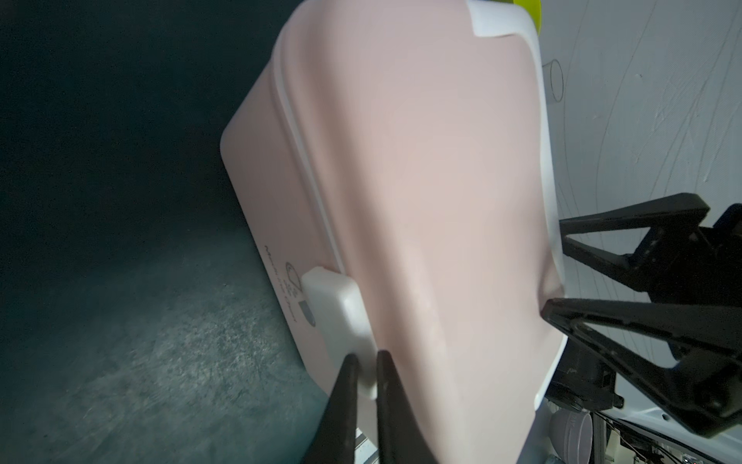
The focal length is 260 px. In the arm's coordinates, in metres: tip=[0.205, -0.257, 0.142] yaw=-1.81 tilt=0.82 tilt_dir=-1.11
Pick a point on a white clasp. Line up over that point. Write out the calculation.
White clasp: at (337, 306)
Spot straight below the gripper: (339, 354)
Offset right in the picture ≈ -0.010 m
Offset up in the picture ≈ 0.024 m
Picture right, in the arm's axes = (cos(yaw), sin(yaw)) = (cos(-1.81), sin(-1.81)) = (-0.237, -0.972)
Picture up, in the arm's axes = (-sin(yaw), cos(yaw)) = (0.972, -0.237)
Move = offset right · picture right + offset up · picture up = -0.010 · (-0.237, -0.972) + 0.024 · (0.972, -0.237) = (0.026, 0.004) m
Target = tip + move = (0.205, -0.257) + (0.026, 0.004) = (0.231, -0.253) m
Length of the move = √(0.026² + 0.004²) = 0.026 m
Lined up before moving (within 0.02 m)? 0.026 ≥ 0.02, so no
